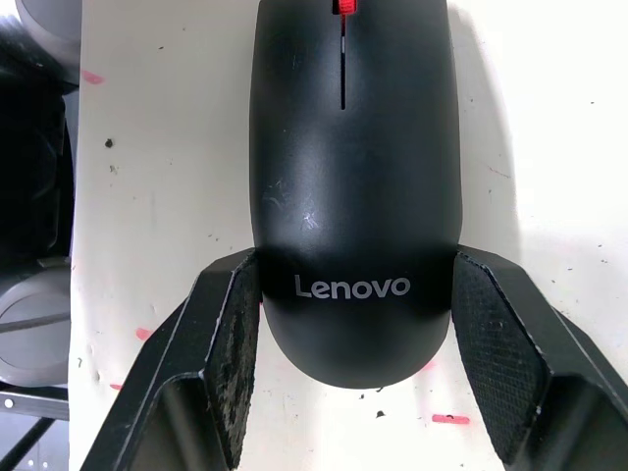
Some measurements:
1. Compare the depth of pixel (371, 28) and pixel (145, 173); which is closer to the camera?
Pixel (371, 28)
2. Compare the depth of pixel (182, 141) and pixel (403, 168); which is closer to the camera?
Pixel (403, 168)
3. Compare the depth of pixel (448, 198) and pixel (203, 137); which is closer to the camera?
Pixel (448, 198)
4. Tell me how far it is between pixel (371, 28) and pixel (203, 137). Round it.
7 centimetres
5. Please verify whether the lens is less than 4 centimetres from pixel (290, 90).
No
